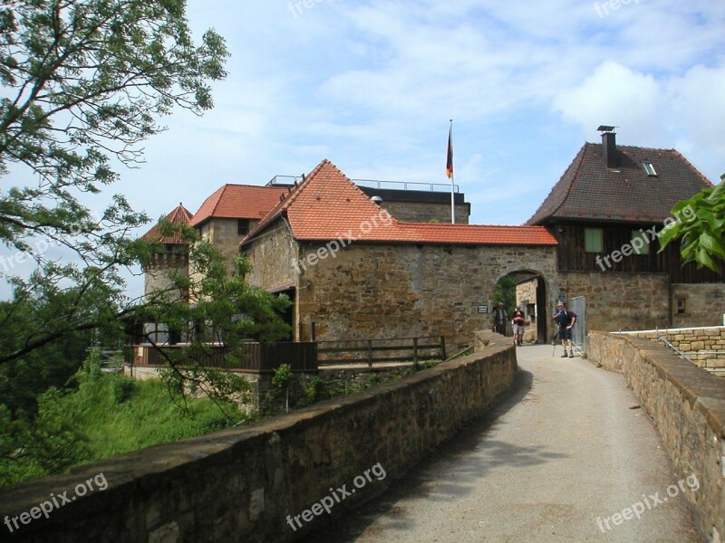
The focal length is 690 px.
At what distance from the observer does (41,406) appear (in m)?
11.9

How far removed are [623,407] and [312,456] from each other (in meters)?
7.24

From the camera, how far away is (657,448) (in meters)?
8.08

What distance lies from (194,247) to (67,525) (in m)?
7.95

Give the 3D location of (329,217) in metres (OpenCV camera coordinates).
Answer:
(-1.24, -2.02, 25.81)

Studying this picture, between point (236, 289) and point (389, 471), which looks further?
point (236, 289)

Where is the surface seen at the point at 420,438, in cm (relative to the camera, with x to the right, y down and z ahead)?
(67, 194, 797)

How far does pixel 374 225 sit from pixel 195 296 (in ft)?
51.2

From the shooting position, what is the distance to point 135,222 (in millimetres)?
10383

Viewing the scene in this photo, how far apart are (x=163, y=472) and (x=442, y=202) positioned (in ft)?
158

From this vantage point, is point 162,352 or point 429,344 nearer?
point 162,352

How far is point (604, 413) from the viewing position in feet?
35.0

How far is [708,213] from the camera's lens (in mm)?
3785

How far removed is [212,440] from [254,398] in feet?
59.5

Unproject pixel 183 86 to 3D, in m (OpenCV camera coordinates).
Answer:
(-2.82, -2.92, 10.85)

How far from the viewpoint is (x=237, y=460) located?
4.45 metres

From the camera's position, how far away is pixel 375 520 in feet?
18.7

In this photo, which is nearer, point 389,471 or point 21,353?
point 389,471

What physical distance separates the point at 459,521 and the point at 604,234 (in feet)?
81.0

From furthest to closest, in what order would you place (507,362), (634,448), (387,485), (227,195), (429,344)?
(227,195)
(429,344)
(507,362)
(634,448)
(387,485)

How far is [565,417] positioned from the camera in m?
10.4

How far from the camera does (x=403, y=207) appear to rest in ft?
164

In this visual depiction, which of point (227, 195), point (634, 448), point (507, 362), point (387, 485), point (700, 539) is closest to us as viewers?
point (700, 539)
